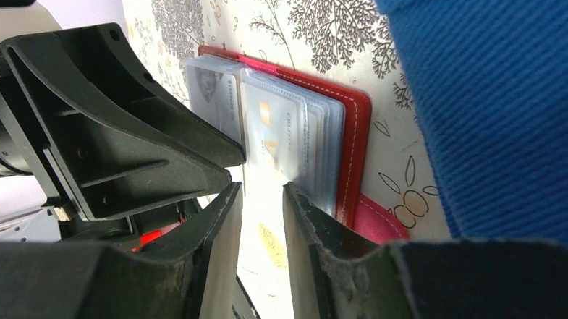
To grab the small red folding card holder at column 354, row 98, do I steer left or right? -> Right.
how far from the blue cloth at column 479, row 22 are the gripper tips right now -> About 11 cm.
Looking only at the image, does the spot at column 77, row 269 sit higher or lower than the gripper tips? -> Lower.
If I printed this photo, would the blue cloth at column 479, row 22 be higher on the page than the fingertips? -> Yes.
